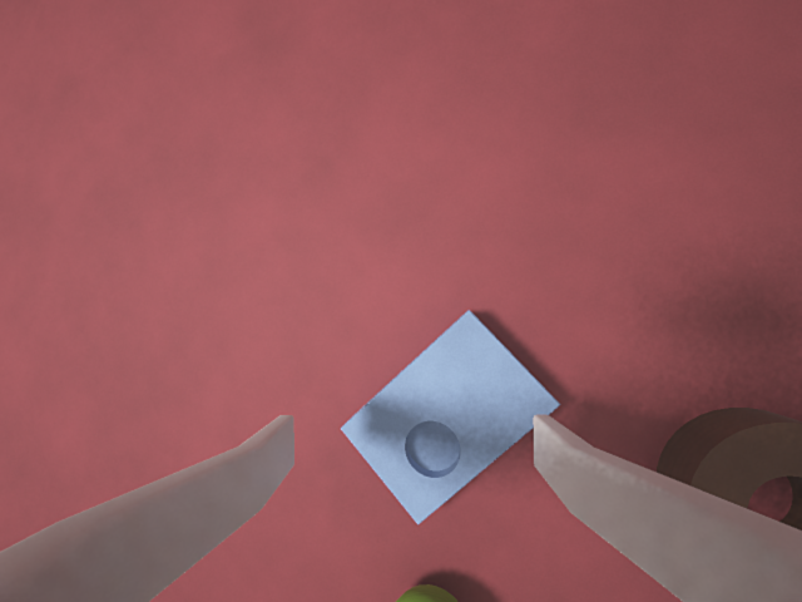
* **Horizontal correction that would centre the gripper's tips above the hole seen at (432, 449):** 0.016 metres
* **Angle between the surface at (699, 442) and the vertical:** 0°
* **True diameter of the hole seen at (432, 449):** 0.025 metres
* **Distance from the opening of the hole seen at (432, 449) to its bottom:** 0.006 metres
